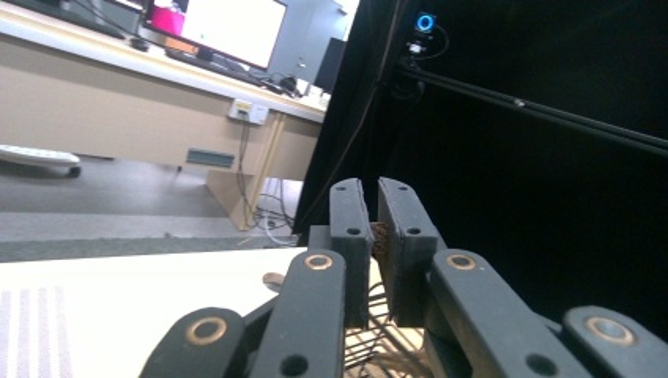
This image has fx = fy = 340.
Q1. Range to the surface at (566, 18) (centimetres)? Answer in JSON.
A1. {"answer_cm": 109.8}

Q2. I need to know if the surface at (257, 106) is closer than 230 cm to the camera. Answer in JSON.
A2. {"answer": true}

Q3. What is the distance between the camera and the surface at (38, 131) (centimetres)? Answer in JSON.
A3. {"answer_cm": 113.9}

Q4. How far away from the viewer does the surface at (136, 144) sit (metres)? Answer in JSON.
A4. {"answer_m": 1.335}

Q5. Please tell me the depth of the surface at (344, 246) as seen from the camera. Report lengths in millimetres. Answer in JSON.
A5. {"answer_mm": 80}

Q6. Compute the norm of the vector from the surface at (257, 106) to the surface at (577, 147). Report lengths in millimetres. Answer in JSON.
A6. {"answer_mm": 1222}

